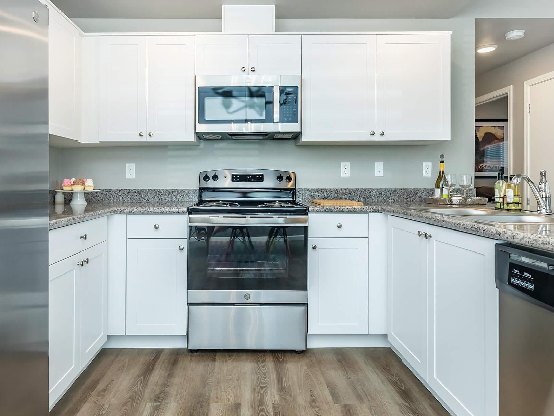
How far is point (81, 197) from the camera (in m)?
2.303
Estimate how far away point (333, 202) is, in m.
2.457
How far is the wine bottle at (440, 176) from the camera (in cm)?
250.8
